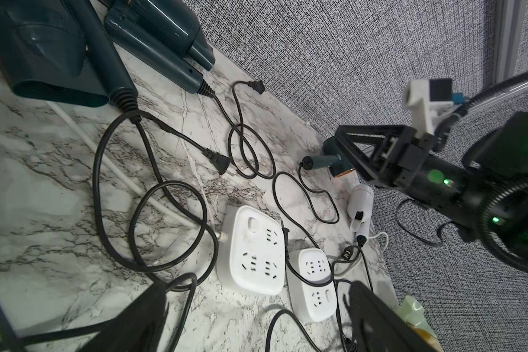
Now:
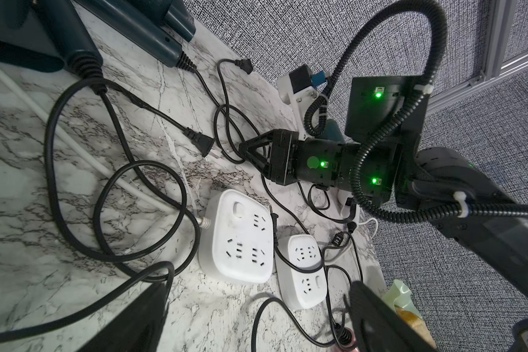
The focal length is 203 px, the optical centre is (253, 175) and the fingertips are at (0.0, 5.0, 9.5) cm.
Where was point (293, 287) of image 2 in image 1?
[303, 300]
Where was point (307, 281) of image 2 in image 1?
[317, 295]
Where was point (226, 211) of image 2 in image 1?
[241, 226]
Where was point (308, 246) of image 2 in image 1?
[318, 260]
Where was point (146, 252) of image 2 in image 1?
[172, 263]
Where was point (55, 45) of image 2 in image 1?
[102, 84]
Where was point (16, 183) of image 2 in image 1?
[70, 203]
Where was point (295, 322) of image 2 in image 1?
[305, 334]
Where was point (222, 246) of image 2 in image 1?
[238, 259]
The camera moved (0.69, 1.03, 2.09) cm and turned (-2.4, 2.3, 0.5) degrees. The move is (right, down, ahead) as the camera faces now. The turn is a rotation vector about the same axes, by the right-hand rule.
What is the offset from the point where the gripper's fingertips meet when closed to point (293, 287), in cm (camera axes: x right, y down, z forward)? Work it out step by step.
Same point in image 1: (303, 300)
Lens distortion: small
Without the rotation = (303, 300) rotated by (2.4, -2.3, -0.5) degrees = (294, 287)
Disparity in x = 294 - 293 = 1 px, too small to triangulate
Depth ≈ 27.7 cm
Right of the camera ≈ 5.5 cm
Down from the camera ≈ 14.2 cm
Offset = (right, down, depth) - fingertips = (5.5, 14.2, 27.7) - (0.0, 5.0, 9.5) = (5.5, 9.2, 18.2) cm
Would closing now pinch that exact spot? no
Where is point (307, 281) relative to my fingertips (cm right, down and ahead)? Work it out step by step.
Same point in image 1: (317, 295)
Lens distortion: small
Without the rotation = (317, 295) rotated by (2.4, -2.3, -0.5) degrees = (308, 282)
Disparity in x = 308 - 307 = 1 px, too small to triangulate
Depth ≈ 29.9 cm
Right of the camera ≈ 7.9 cm
Down from the camera ≈ 14.6 cm
Offset = (right, down, depth) - fingertips = (7.9, 14.6, 29.9) - (0.0, 5.0, 9.5) = (7.9, 9.6, 20.4) cm
Would closing now pinch that exact spot? no
